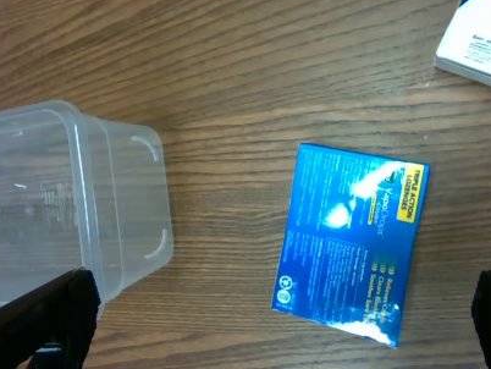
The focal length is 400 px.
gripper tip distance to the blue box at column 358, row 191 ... 15.6 centimeters
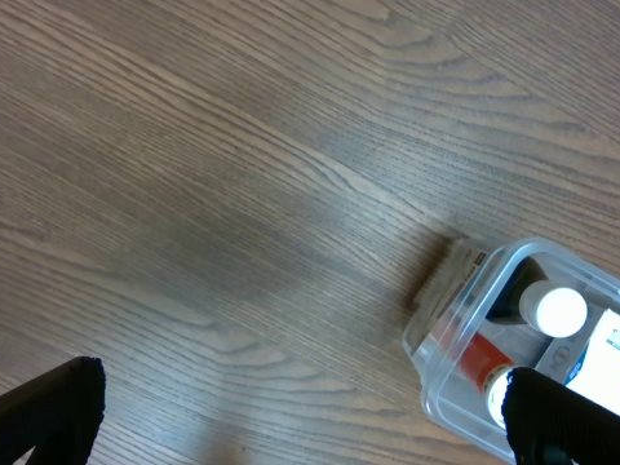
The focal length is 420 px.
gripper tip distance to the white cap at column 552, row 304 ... 20.0 centimeters
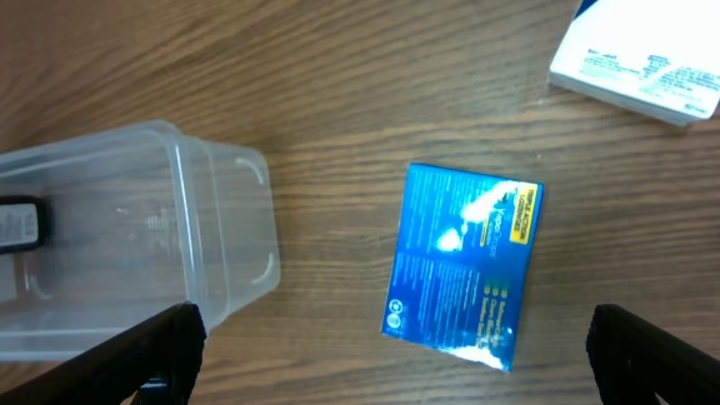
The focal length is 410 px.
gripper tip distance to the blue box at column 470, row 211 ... 15.4 centimeters
